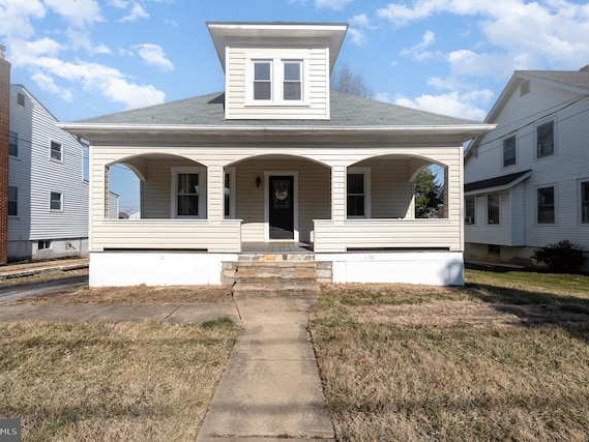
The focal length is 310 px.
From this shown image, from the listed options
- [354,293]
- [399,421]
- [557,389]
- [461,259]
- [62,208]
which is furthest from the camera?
[62,208]

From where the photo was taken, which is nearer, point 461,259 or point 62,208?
point 461,259

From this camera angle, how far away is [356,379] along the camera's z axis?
9.61 ft

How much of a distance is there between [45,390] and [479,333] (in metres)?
4.85

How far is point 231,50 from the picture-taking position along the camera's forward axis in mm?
8521

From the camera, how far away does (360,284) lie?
24.4 feet

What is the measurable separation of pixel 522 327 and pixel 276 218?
656 centimetres

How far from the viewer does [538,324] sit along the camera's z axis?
465 centimetres

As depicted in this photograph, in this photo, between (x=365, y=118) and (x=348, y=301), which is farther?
(x=365, y=118)

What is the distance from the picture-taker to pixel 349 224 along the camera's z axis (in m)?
7.66

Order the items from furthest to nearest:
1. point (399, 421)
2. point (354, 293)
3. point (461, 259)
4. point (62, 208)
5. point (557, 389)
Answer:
point (62, 208)
point (461, 259)
point (354, 293)
point (557, 389)
point (399, 421)

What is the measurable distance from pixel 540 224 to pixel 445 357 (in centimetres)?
1334

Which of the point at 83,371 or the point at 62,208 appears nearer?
the point at 83,371

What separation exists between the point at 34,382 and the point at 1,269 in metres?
11.6

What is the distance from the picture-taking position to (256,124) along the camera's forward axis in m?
7.61

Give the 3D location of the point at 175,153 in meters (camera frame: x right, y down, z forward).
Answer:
(-2.87, -1.62, 7.43)

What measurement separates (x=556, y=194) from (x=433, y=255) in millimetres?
8941

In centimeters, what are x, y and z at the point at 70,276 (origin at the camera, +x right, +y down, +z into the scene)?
(-724, 180, 985)

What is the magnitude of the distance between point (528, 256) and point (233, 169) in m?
13.3

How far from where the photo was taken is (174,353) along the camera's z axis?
11.3 feet

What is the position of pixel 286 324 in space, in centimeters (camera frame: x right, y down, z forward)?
(-13, 152, 462)

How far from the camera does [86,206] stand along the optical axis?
18882 mm

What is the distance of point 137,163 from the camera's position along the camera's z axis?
8.79 m
